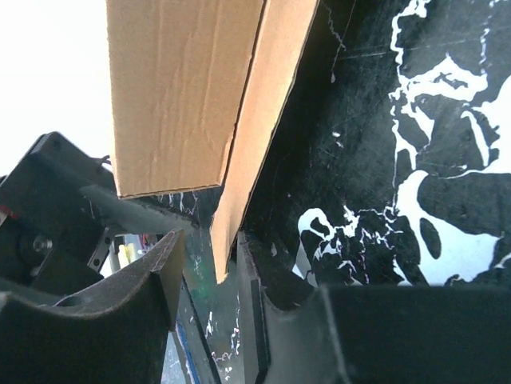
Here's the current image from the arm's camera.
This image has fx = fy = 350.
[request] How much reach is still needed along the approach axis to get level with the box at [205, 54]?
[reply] 5.1cm
